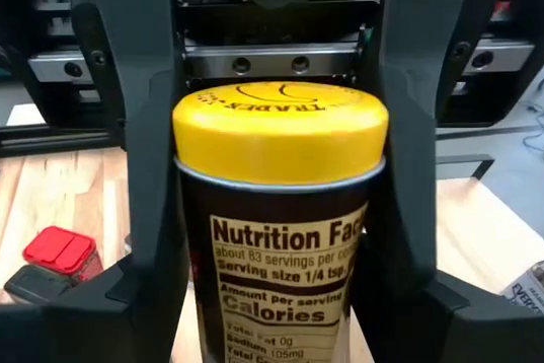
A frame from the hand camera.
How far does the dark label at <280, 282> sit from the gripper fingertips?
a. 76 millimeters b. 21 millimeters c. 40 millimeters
c
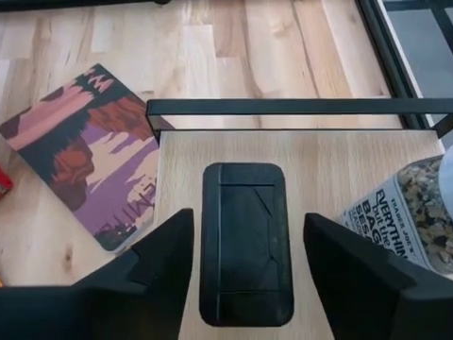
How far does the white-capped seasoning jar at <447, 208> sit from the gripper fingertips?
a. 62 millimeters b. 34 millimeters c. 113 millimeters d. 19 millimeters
a
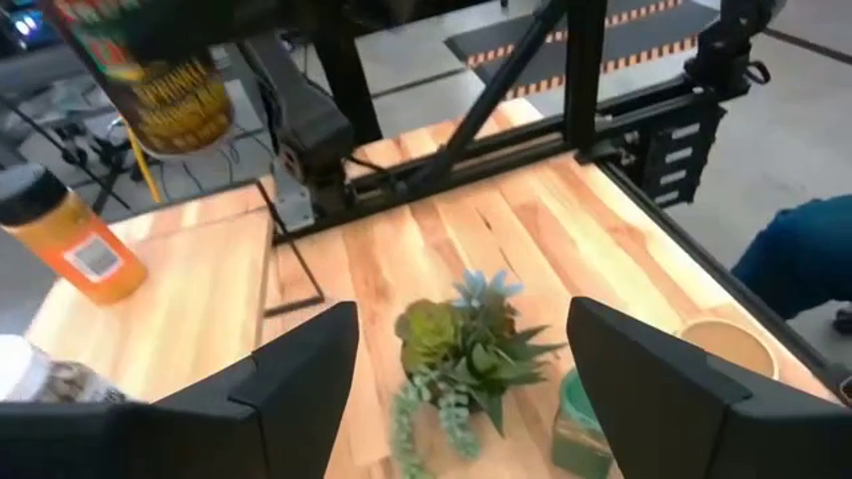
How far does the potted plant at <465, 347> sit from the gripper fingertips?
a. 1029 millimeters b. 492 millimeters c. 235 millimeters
c
